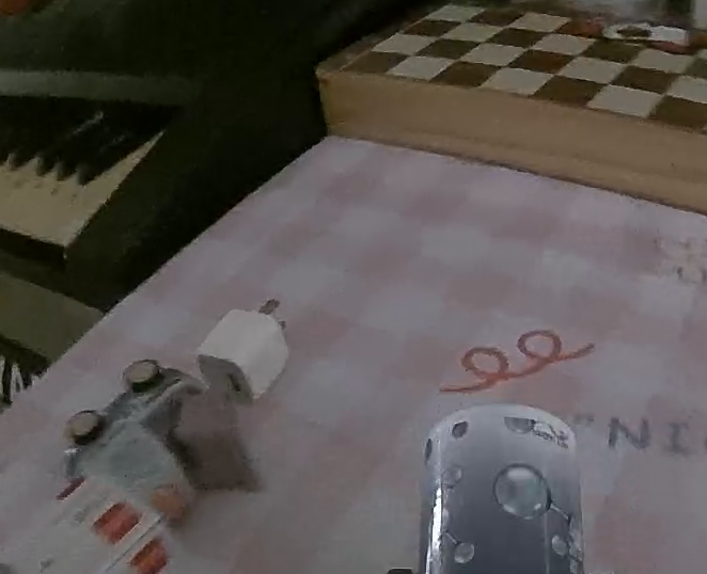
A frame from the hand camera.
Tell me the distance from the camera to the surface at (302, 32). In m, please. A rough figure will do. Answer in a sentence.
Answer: In camera coordinates, the surface at (302, 32) has a depth of 0.52m.
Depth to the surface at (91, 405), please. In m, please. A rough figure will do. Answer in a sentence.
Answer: The depth of the surface at (91, 405) is 0.34m.
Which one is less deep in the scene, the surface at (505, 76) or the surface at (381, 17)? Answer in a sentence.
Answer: Depth-wise, of the surface at (505, 76) and the surface at (381, 17), the nearer is the surface at (505, 76).
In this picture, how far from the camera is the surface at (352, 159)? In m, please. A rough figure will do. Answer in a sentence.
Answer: Relative to the camera, the surface at (352, 159) sits at a depth of 0.47m.
